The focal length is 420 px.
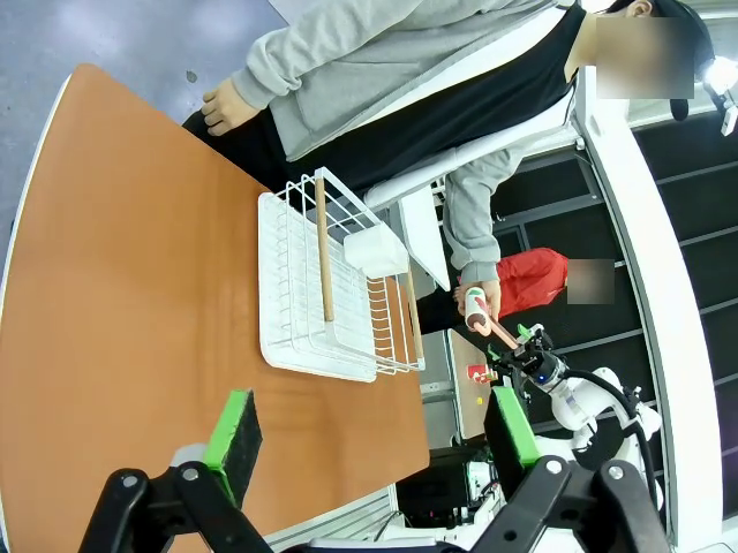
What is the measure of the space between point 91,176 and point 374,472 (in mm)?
752

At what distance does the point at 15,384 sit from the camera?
0.27 m

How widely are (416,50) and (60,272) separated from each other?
0.60 meters

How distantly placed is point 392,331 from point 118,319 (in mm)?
801

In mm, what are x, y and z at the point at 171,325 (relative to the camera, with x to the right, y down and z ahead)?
(-238, 52, 466)

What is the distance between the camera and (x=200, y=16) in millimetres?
1851

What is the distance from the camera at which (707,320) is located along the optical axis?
7.768 ft

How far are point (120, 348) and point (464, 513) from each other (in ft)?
4.85

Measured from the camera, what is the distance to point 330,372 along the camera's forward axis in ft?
2.53

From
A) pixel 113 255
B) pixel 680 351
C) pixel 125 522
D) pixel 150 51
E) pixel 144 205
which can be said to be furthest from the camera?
pixel 680 351

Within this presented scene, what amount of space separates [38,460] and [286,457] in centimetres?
38.4

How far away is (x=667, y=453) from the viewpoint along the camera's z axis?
7.573ft

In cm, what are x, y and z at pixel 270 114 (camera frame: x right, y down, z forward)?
(-18.7, -32.0, 73.8)

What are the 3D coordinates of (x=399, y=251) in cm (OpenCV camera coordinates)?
(7.2, -7.3, 97.8)

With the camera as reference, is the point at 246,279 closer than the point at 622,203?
Yes

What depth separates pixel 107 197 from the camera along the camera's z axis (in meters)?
0.41

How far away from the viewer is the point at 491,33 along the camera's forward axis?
567mm

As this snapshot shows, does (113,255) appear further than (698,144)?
No

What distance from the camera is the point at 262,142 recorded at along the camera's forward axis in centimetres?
77.7

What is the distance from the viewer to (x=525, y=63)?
0.65 meters

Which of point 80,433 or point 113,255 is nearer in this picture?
point 80,433

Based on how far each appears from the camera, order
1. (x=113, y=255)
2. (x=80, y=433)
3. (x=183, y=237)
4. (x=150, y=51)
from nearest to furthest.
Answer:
(x=80, y=433) → (x=113, y=255) → (x=183, y=237) → (x=150, y=51)

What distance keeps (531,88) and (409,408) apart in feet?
2.74
